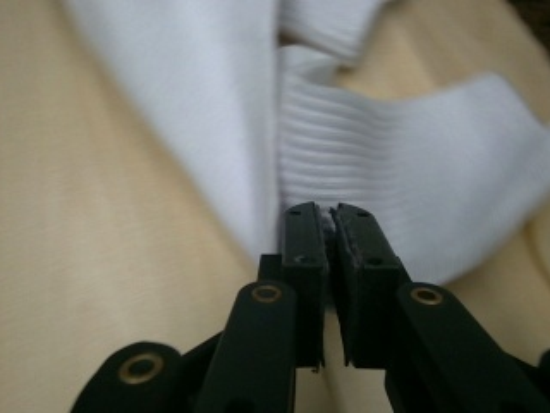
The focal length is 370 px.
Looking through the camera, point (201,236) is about 0.12 m away.
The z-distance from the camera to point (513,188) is 0.10 m.
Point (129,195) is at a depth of 0.12 m.
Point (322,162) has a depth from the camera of 0.10 m.
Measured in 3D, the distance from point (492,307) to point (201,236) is 0.09 m.
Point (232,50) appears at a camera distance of 0.11 m.
